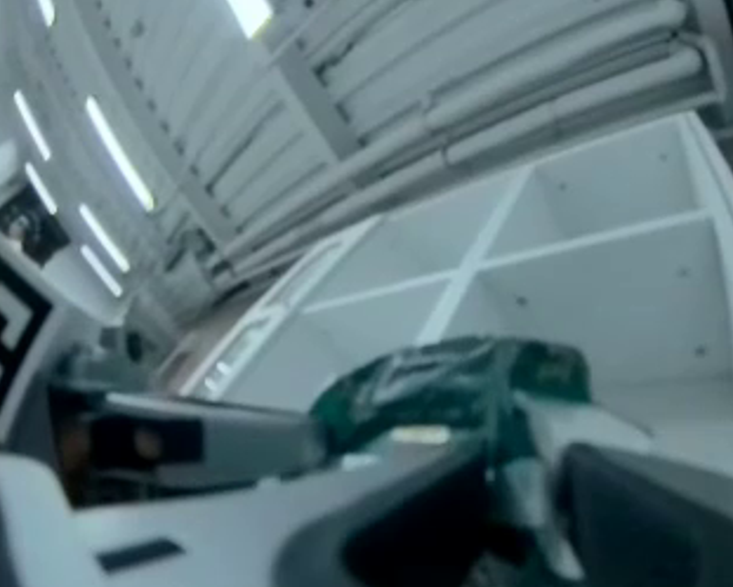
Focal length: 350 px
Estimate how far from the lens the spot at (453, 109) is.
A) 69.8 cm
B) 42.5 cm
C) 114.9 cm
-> C)
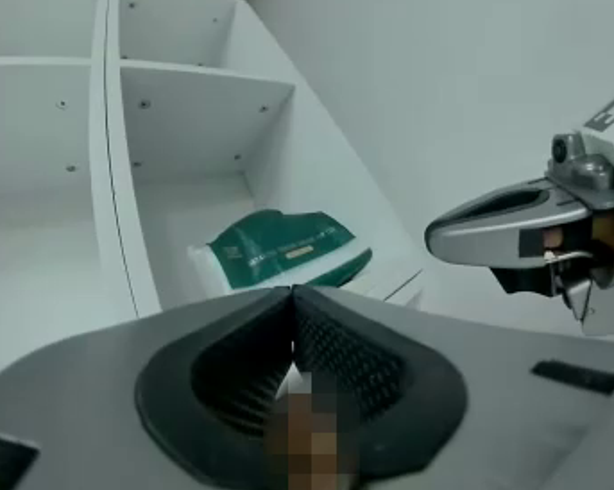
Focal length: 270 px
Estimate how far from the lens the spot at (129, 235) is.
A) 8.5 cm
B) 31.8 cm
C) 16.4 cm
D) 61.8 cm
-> C)
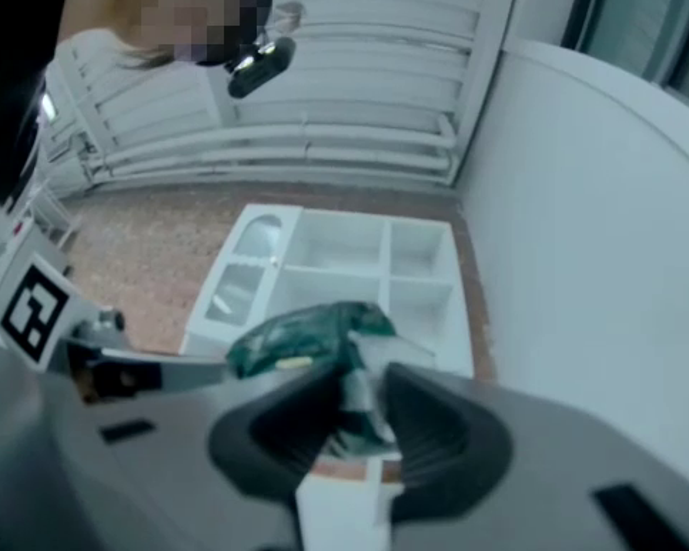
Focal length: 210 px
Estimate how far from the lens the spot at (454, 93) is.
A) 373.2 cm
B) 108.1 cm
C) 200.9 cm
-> B)
